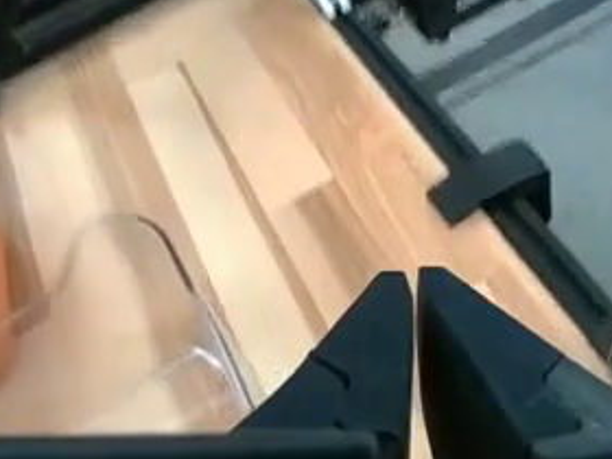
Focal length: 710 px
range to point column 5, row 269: 17 in.
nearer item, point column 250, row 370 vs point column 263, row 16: Point column 250, row 370.
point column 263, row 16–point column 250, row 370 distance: 10 in.
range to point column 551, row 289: 13 in.
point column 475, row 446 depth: 3 in.
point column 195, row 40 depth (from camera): 20 in.
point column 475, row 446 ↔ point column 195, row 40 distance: 18 in.
